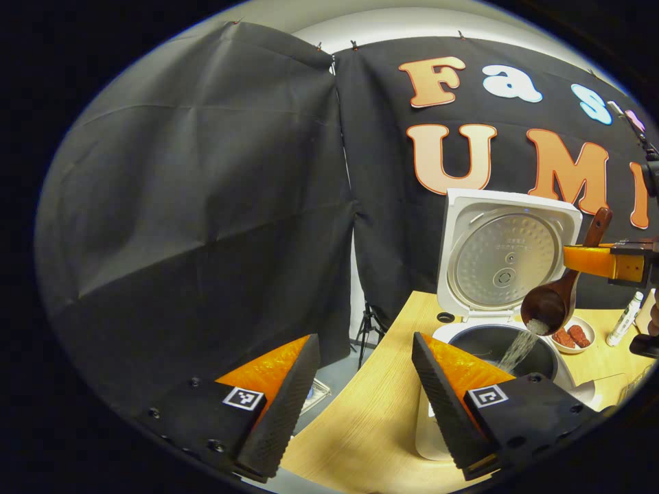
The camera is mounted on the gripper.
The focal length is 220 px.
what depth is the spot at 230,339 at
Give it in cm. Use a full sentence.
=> Along the camera's viewing axis, the spot at 230,339 is 53.2 cm out.
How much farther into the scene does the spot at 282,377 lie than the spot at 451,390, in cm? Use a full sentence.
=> Along the optical axis, the spot at 282,377 is offset behind the spot at 451,390 by 2.6 cm.
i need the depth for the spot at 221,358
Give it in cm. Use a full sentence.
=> The spot at 221,358 lies at roughly 50.0 cm from the camera.
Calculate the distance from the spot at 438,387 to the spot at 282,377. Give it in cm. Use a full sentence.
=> Taking depth into account, the spot at 438,387 and the spot at 282,377 are 7.9 cm apart.
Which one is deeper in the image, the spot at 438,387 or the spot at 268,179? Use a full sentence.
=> Of the spot at 268,179 and the spot at 438,387, the camera is farther from the spot at 268,179.
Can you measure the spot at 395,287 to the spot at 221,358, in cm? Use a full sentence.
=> The distance from the spot at 395,287 to the spot at 221,358 is 86.2 cm.
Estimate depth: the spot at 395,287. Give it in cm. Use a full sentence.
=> From the lens, the spot at 395,287 is about 105.0 cm away.
